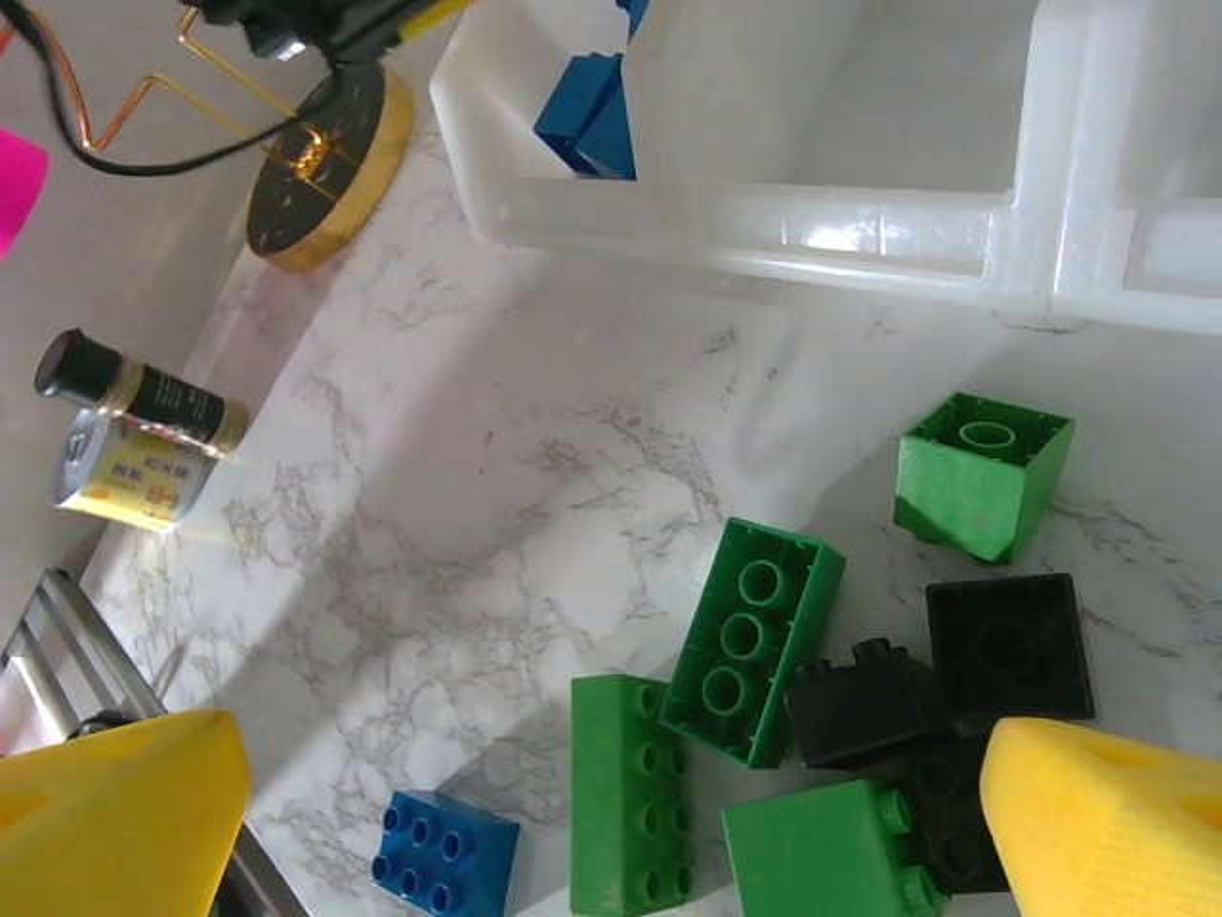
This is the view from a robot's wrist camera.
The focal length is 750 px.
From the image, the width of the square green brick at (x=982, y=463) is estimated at 40 mm.
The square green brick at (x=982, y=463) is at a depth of 179 mm.
